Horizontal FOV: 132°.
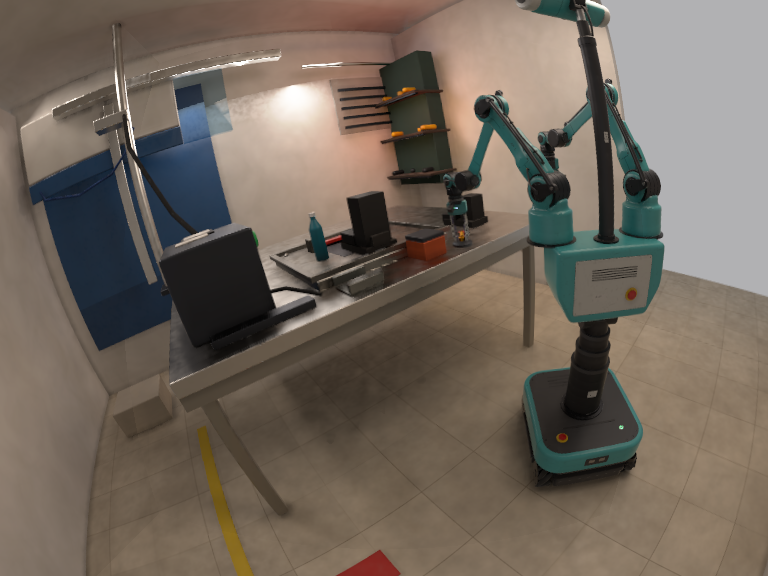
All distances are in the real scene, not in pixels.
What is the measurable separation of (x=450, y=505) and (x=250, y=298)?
1130 millimetres

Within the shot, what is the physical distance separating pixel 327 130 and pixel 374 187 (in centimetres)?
79.1

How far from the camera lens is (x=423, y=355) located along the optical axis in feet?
7.25

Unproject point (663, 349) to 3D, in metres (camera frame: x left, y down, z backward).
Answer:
(-1.813, 0.399, -1.597)

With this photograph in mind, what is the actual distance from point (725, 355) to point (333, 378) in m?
2.69

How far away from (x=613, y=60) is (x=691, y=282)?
2.09 meters

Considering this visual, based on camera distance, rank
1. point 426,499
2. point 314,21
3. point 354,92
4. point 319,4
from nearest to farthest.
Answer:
1. point 426,499
2. point 319,4
3. point 314,21
4. point 354,92

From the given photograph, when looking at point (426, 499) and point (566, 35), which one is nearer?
point (426, 499)

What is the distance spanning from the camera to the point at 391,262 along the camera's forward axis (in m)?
1.40

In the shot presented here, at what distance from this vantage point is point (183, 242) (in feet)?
3.44

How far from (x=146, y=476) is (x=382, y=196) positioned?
2084 millimetres

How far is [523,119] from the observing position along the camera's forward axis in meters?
2.32

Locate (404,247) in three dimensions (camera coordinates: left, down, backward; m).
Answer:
(-0.088, -0.174, -1.418)

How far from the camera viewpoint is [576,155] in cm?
207.6

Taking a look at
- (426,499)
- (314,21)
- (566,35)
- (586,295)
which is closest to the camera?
(586,295)

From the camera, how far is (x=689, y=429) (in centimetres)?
103.6

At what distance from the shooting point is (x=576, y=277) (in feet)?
2.90

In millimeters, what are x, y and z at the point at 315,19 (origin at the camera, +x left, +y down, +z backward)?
(630, -2471, -2319)

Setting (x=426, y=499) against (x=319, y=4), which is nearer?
(x=426, y=499)

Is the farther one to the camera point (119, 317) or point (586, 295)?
point (119, 317)

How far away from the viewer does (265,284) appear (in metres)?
1.08

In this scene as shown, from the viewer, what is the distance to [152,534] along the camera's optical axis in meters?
1.05

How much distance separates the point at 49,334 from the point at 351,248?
7.830ft
